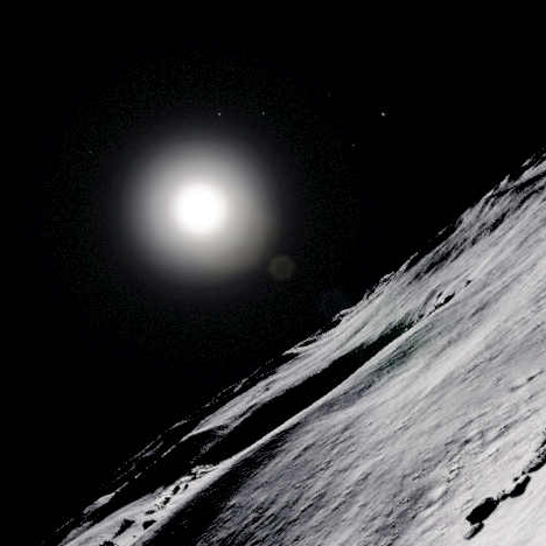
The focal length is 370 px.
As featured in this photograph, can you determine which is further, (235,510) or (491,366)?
(235,510)

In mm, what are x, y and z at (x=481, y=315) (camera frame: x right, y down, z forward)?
(31049, 6474, 52553)

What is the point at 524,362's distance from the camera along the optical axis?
23.9m

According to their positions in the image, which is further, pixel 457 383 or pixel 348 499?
pixel 457 383

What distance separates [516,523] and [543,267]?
46951mm

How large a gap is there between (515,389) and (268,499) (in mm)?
30173

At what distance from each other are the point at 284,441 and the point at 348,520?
3641 centimetres

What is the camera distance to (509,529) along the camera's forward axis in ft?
35.3

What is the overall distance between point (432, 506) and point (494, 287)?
57229mm

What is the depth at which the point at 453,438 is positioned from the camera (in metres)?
22.3

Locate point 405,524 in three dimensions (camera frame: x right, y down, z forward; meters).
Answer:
(7.02, 13.25, 18.63)

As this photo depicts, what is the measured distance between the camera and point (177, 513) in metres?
58.0

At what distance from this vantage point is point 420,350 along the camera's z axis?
5957 cm

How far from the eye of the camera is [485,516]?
13.1m

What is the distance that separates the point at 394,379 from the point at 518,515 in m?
45.4

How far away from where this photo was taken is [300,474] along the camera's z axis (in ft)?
133

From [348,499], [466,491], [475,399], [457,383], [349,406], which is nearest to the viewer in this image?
[466,491]

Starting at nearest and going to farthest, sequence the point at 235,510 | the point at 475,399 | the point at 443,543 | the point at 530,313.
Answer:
the point at 443,543
the point at 475,399
the point at 530,313
the point at 235,510

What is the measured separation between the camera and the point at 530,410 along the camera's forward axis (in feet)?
59.5

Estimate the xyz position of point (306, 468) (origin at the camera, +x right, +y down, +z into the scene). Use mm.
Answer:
(3926, 22030, 40945)

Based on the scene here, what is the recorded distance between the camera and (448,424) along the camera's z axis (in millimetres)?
24430

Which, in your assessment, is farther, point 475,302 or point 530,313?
point 475,302

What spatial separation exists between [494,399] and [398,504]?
892cm
